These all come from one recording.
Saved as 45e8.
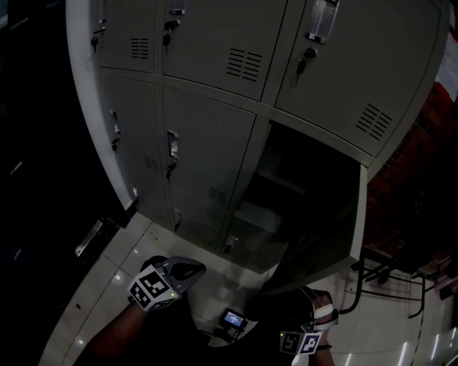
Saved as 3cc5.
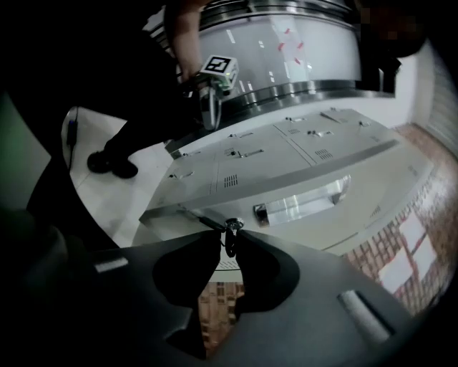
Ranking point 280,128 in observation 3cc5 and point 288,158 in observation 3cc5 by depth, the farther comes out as point 280,128 in observation 3cc5.
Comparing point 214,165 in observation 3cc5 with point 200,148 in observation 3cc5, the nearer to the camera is point 214,165 in observation 3cc5.
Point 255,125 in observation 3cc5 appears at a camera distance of 80 cm.
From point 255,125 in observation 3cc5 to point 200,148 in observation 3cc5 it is 50 cm.
